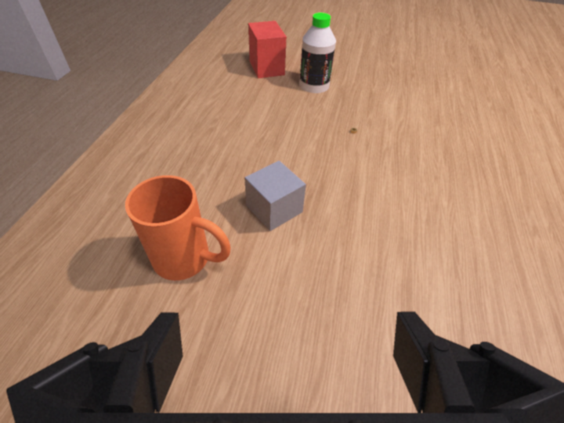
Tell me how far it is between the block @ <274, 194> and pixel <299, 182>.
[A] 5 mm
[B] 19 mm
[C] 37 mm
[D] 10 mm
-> C
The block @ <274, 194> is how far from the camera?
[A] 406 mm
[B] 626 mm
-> A
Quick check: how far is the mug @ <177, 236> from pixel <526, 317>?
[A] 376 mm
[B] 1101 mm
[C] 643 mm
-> A
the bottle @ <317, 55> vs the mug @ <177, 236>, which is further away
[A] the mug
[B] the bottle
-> B
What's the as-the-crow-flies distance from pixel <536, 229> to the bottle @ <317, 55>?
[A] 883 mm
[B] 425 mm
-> B
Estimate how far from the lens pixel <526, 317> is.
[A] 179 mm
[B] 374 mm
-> B
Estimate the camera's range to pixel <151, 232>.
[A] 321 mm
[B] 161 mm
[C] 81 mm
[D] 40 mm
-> A
